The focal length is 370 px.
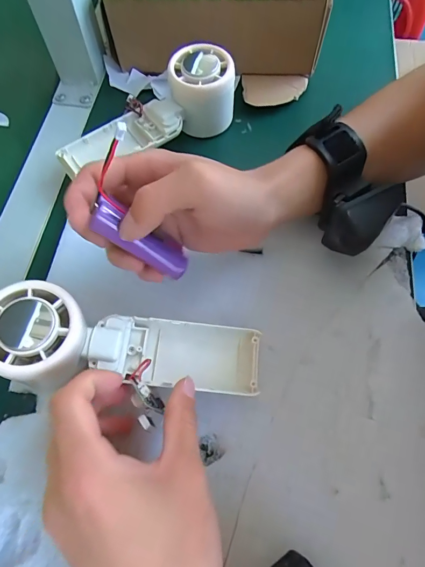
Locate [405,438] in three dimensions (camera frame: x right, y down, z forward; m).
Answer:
(0.122, 0.098, 0.231)

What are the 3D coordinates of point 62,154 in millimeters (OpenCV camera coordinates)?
(-125, -108, 305)

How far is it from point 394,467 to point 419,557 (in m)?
0.045

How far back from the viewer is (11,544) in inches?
8.27

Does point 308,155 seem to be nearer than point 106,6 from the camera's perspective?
Yes

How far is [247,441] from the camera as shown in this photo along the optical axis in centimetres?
23.4

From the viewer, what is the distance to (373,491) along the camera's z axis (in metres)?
0.220

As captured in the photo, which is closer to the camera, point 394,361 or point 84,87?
point 394,361

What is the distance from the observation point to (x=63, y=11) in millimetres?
314

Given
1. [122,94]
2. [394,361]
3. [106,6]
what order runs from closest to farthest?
[394,361]
[106,6]
[122,94]

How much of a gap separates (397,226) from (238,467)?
22.1 centimetres

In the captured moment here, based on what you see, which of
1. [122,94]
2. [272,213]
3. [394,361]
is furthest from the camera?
[122,94]

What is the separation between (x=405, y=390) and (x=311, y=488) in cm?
8.8

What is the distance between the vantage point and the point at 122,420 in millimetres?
227

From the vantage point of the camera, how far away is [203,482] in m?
0.175

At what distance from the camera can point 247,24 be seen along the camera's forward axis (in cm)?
32.1

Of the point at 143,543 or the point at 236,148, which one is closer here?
the point at 143,543

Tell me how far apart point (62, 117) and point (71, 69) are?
0.162 ft

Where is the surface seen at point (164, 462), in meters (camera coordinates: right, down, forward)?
(-0.023, 0.085, 0.175)

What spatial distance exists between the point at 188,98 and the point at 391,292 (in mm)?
226

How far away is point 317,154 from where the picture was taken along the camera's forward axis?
0.803 ft

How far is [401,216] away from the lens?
30.3 cm

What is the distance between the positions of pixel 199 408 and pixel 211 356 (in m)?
0.034
